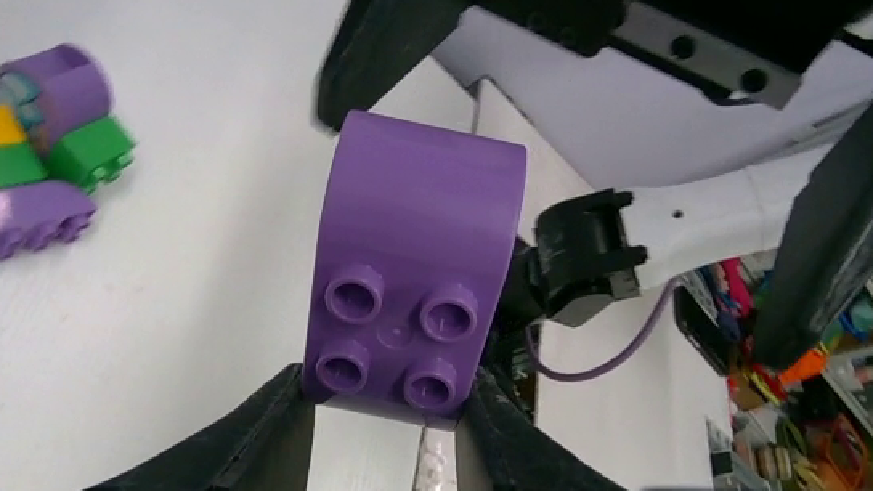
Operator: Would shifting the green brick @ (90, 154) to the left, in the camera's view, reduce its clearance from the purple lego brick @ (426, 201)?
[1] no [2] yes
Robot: [1] no
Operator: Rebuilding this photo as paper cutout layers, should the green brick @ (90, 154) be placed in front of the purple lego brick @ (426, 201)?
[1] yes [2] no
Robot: [2] no
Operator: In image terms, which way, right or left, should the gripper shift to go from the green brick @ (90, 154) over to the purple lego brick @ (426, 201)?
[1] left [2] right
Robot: [2] right
